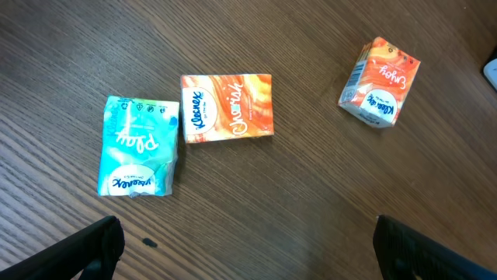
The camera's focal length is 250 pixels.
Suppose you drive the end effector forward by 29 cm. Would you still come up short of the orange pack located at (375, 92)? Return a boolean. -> False
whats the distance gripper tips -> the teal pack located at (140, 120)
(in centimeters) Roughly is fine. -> 12 cm.
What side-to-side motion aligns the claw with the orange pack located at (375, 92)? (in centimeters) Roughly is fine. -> Right: 12 cm.
